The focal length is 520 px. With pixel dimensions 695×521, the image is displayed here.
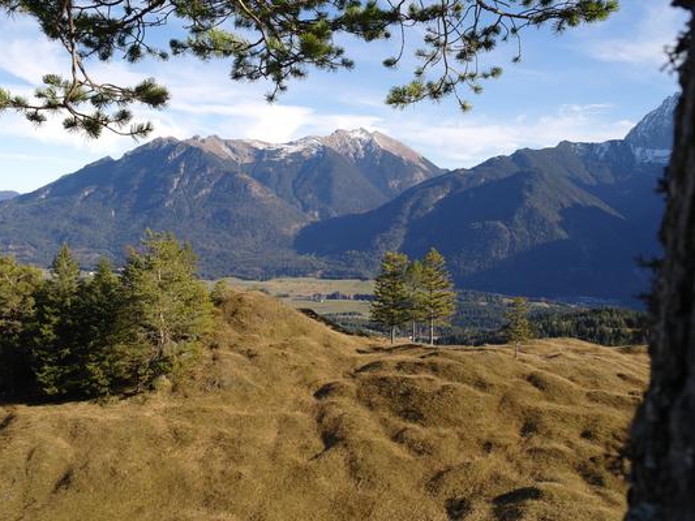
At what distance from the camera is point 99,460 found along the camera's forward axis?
3999 centimetres

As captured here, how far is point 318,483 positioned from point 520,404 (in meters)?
20.7

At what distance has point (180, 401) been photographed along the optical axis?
48.8m

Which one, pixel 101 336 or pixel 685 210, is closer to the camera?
pixel 685 210

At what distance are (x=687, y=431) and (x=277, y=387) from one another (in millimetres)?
50643

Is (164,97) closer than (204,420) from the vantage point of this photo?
Yes

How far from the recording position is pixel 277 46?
48.5 feet

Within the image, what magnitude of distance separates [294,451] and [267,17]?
36.3 m

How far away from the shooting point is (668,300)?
4422 mm

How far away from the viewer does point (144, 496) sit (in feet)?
122

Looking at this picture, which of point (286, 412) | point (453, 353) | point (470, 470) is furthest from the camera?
point (453, 353)

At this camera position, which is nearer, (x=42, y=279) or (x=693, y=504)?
(x=693, y=504)

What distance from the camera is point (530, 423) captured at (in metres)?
45.5

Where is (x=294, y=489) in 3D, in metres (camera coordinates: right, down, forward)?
(-4.01, 17.08, 38.66)

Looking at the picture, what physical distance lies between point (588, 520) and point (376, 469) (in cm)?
1516

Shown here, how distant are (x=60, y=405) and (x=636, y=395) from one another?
54872 millimetres

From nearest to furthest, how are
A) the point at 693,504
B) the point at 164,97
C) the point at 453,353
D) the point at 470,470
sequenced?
the point at 693,504 → the point at 164,97 → the point at 470,470 → the point at 453,353

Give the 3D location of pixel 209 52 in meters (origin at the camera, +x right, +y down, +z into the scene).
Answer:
(-4.08, -6.13, 15.21)

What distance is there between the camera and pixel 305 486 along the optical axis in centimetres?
3890

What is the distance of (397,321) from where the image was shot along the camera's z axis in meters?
79.0

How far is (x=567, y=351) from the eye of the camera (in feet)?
231

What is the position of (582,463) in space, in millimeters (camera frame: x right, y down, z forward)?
(17726, 15342, 39745)

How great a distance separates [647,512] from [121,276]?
54766 millimetres
